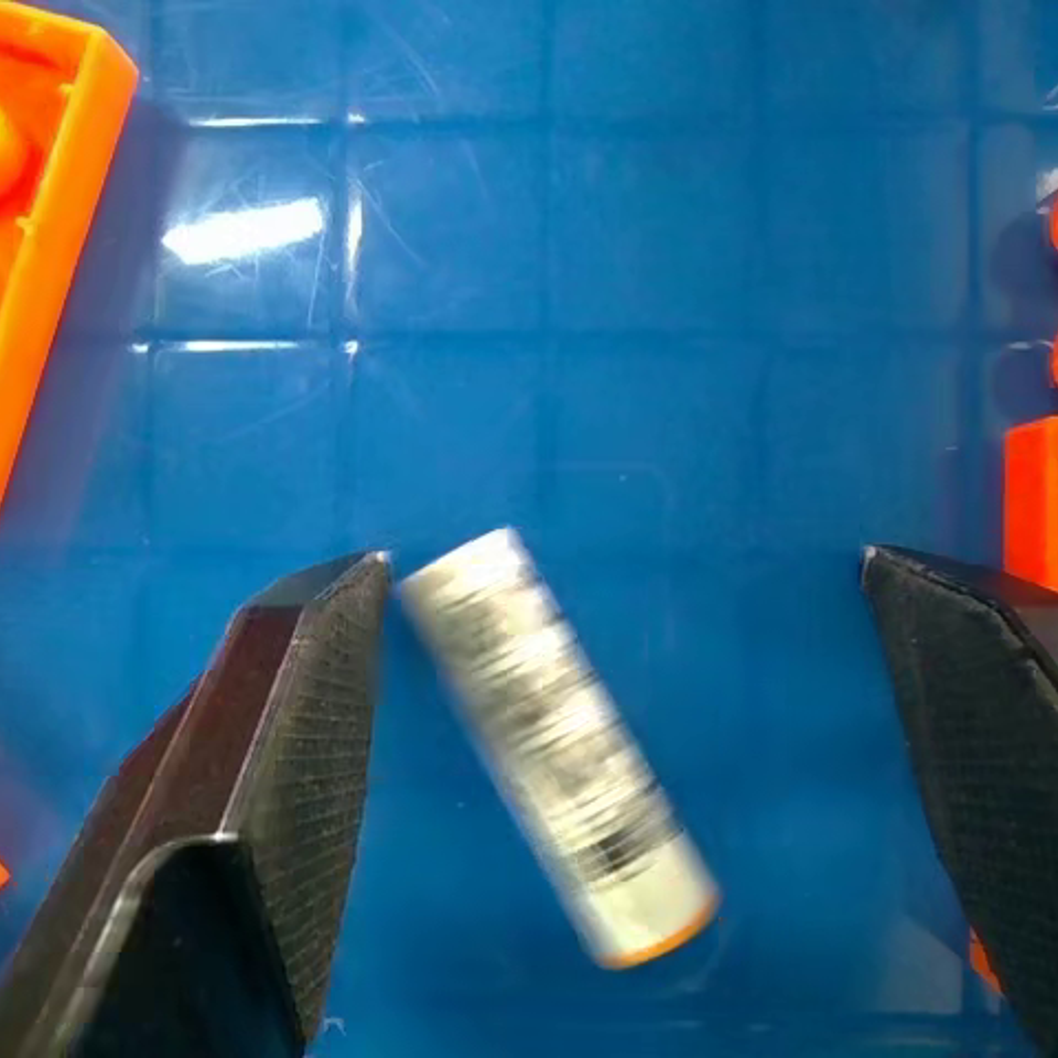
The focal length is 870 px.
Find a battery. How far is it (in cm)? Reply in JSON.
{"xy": [556, 746], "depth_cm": 9.8}
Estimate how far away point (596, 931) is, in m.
0.095
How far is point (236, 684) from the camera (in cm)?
7.0
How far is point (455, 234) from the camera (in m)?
0.114
